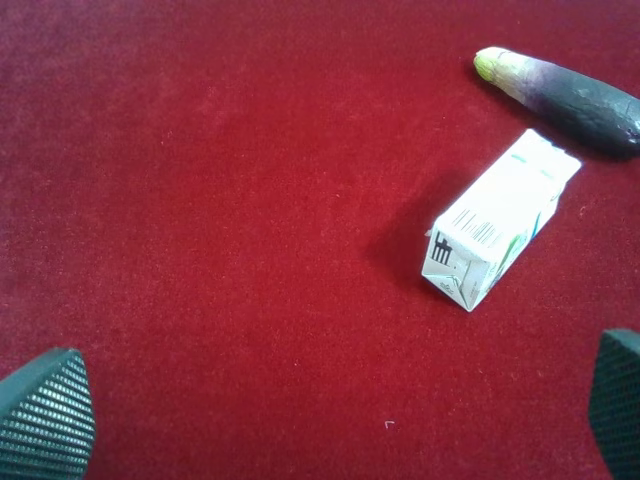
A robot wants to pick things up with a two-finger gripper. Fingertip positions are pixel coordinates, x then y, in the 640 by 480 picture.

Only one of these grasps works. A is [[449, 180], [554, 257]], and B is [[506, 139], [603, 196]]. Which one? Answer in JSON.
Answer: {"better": "A", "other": "off_balance"}

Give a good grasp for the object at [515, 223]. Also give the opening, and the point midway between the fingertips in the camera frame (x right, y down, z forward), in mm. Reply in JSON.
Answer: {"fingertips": [[457, 193], [538, 247]], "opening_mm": 63, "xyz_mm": [114, -14, 400]}

